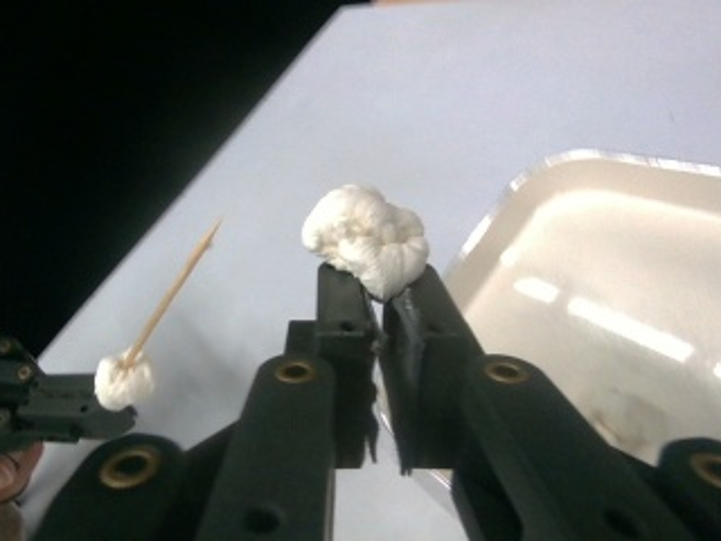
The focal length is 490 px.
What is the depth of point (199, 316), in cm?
34.8
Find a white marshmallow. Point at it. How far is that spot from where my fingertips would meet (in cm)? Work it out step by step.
Where the fingertips would meet: pixel (362, 298), depth ≈ 11.2 cm
White marshmallow: pixel (368, 240), depth ≈ 10.1 cm
Ahead = object depth - fingertip depth = 10.1 - 11.2 = -1.1 cm
Right of the fingertips ≈ 0.0 cm
Down from the fingertips ≈ -1.3 cm
Straight-line distance = √(ahead² + right² + down²) = √((-1.1)² + 0.0² + (-1.3)²) = 1.7 cm
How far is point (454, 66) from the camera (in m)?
0.34
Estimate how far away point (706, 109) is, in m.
0.21
